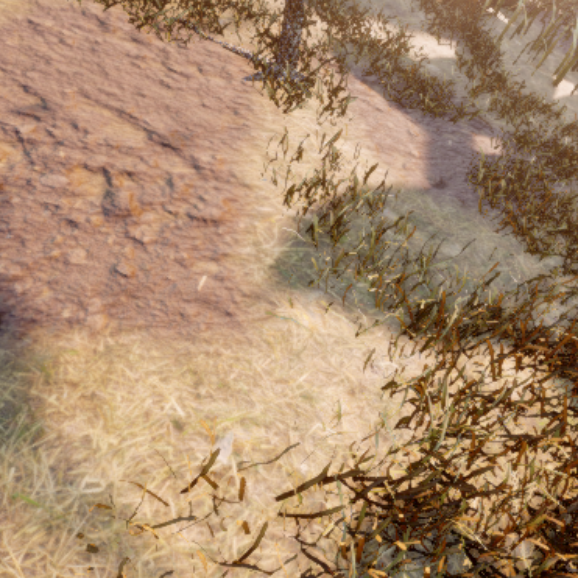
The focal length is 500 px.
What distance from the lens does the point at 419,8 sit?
10.3 m

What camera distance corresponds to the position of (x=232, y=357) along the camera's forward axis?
367 centimetres

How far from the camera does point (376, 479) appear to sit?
114 inches

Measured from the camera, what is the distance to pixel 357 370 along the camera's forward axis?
12.7ft

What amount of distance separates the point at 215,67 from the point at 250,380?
5.14 meters

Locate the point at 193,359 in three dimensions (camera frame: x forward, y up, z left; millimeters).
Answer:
(3580, -516, 664)

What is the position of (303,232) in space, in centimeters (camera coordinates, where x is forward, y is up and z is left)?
(500, 53, -16)

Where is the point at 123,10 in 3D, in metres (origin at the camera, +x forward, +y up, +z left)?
(7.37, 3.73, 2.20)

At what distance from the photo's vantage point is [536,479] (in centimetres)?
354

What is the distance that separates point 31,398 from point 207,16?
6.65 m

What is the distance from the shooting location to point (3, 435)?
2.89 metres

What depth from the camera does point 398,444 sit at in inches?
124

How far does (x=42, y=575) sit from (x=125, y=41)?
650cm

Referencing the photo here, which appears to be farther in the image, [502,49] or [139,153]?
[502,49]

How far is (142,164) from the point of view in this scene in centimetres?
514

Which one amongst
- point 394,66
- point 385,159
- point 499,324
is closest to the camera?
point 499,324

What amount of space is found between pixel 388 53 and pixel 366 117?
215cm

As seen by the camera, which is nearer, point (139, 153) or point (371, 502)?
point (371, 502)

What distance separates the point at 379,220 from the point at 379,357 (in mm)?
2002

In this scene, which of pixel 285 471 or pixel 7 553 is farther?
pixel 285 471

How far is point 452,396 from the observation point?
385 cm

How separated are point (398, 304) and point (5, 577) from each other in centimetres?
334

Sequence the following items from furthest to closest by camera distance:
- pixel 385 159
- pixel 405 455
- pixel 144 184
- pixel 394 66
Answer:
pixel 394 66 → pixel 385 159 → pixel 144 184 → pixel 405 455
